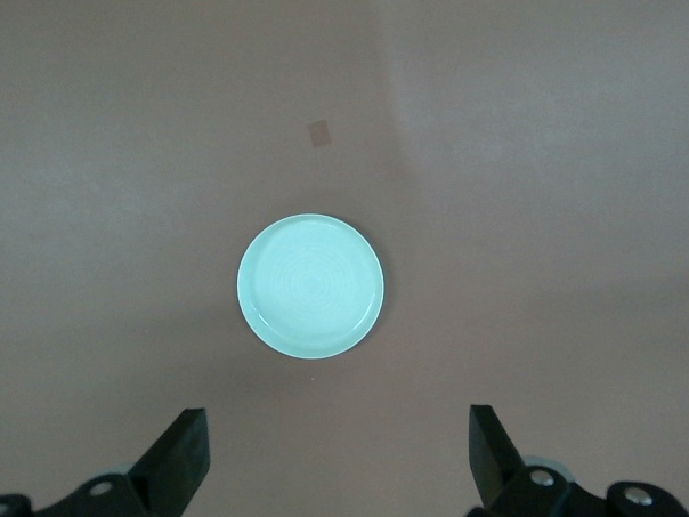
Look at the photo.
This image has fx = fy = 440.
In which lateral direction, left or right, does the pale green plate near (x=310, y=285) sit relative to the gripper?
Answer: left
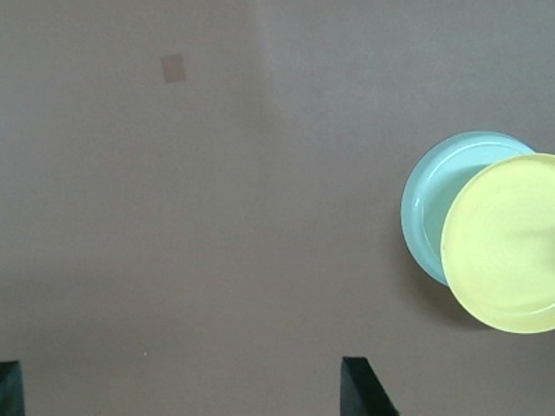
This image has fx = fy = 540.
In which lateral direction, left or right, does the yellow plate near (x=529, y=241) sit relative to the gripper?
Answer: right
